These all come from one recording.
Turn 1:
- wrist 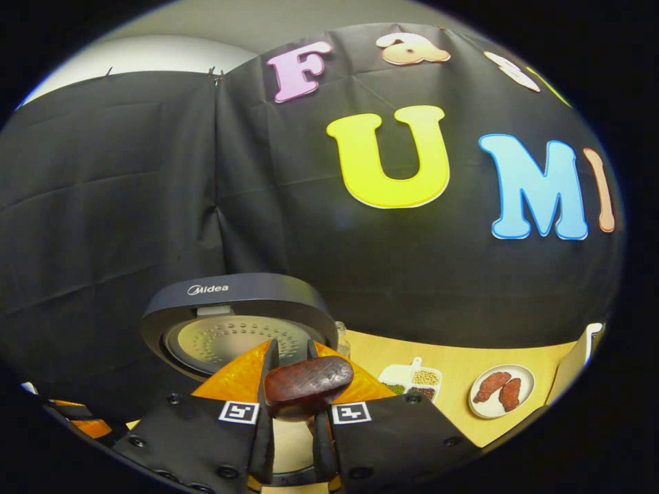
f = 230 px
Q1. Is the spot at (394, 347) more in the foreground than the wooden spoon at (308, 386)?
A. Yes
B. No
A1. B

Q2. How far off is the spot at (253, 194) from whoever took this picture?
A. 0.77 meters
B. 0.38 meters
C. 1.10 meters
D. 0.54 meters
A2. A

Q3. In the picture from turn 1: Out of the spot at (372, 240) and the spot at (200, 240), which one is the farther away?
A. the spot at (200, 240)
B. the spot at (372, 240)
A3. A

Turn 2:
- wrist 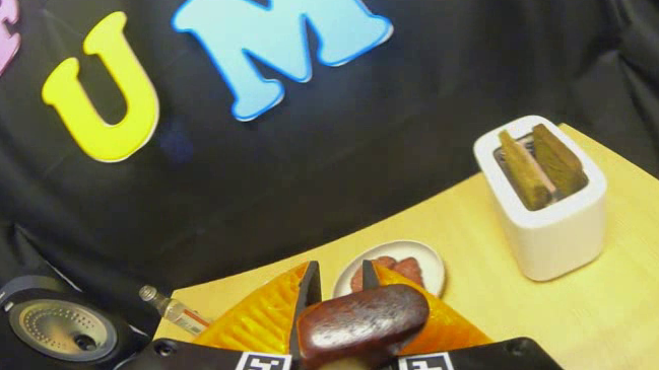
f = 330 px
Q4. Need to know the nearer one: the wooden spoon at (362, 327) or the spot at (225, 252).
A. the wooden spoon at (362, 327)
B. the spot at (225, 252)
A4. A

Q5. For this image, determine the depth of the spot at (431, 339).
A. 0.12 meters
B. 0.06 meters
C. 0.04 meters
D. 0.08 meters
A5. D

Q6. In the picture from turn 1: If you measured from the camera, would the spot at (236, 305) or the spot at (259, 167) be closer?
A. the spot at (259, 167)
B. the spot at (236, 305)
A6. B

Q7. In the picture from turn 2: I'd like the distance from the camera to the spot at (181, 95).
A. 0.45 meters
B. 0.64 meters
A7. B

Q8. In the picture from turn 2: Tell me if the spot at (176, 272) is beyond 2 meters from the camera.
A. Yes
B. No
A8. B

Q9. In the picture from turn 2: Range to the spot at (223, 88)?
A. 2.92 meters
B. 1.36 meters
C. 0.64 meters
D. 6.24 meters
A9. C

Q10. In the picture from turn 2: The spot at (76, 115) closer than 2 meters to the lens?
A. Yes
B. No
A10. A

